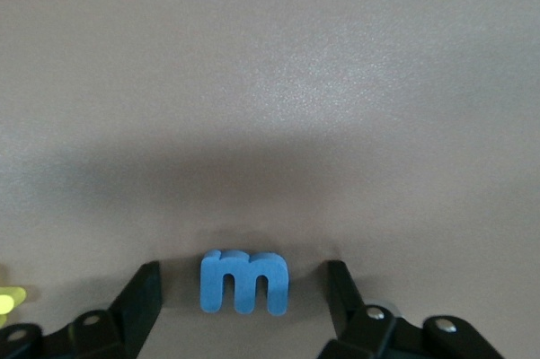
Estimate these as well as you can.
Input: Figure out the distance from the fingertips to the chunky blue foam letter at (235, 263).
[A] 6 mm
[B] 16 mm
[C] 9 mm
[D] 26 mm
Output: D
